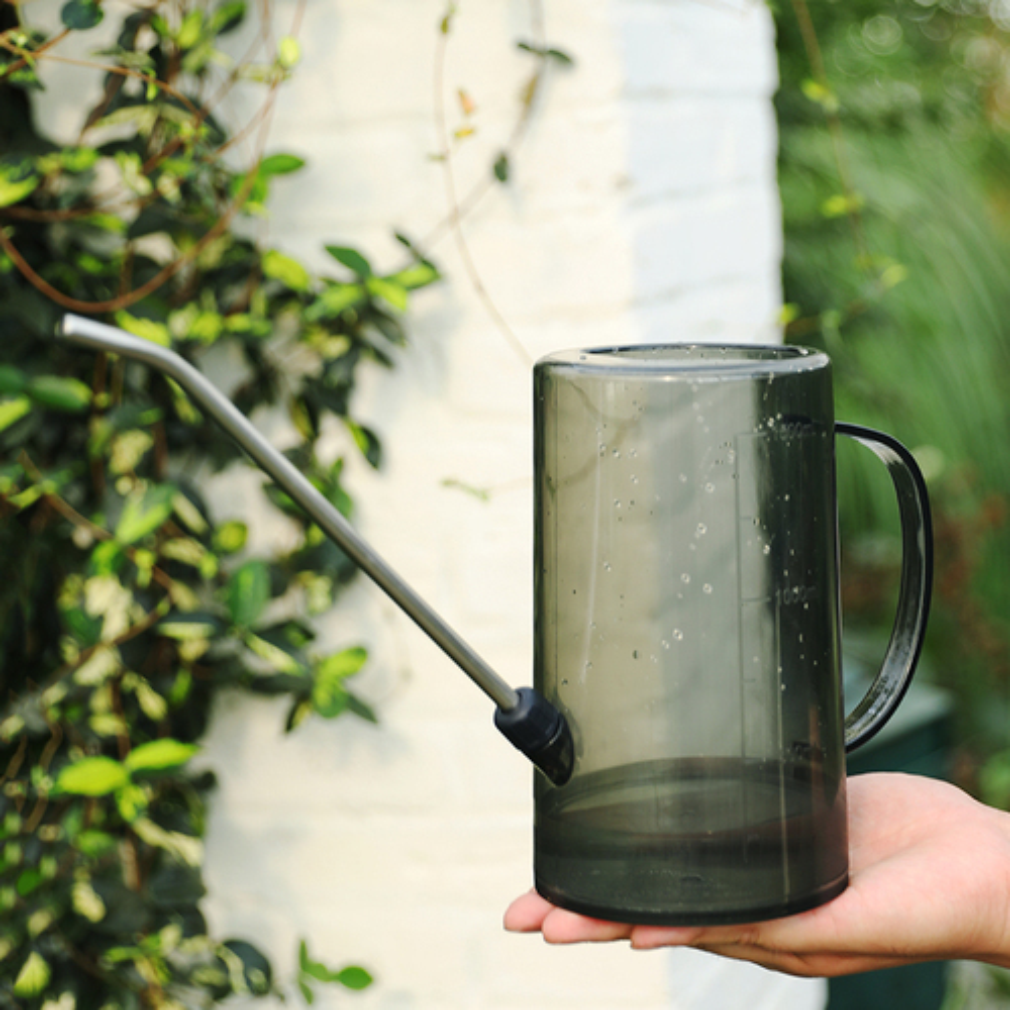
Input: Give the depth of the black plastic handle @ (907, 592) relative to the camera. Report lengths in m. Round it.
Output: 0.64 m.
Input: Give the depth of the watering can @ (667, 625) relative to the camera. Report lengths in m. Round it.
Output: 0.57 m.
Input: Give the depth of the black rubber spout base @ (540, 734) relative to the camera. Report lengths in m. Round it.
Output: 0.58 m.
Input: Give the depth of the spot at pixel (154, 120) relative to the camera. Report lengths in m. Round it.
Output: 0.86 m.
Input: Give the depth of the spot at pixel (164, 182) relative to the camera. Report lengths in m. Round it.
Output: 0.85 m.
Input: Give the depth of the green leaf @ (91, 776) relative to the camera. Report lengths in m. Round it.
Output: 0.83 m.
